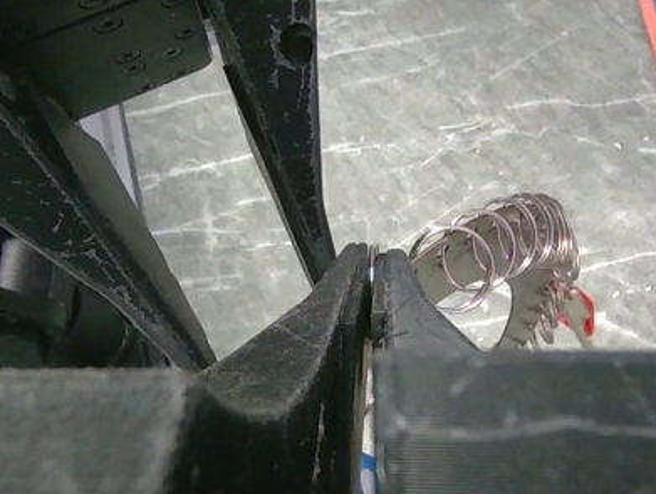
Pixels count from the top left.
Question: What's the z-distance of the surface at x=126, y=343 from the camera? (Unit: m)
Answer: Looks like 0.499m.

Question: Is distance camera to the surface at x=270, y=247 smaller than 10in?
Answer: no

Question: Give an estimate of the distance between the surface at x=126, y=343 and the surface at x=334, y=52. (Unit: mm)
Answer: 294mm or so.

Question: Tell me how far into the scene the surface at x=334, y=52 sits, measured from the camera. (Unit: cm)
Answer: About 58.0cm from the camera.

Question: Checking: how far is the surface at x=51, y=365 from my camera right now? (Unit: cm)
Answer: Somewhere near 44.6cm.

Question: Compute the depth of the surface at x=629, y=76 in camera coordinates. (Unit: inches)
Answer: I'd say 18.3in.

